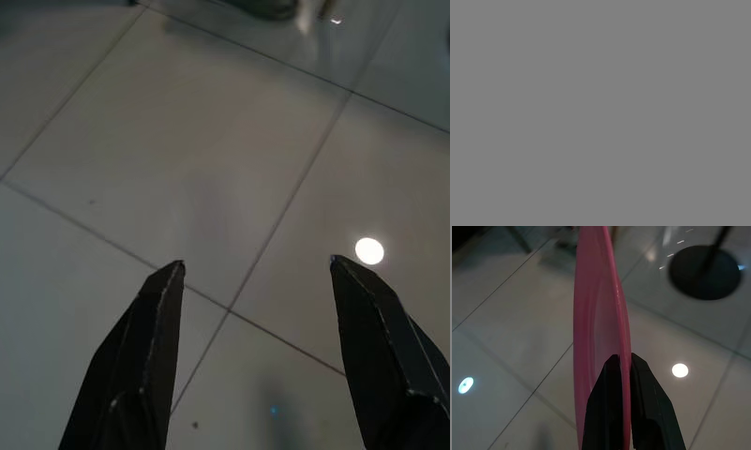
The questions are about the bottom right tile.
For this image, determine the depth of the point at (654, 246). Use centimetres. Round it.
106
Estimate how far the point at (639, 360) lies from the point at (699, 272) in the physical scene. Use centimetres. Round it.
99
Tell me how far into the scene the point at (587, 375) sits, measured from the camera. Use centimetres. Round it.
21
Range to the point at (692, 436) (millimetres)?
677
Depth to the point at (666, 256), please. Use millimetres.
1013
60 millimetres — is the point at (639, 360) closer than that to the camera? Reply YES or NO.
NO
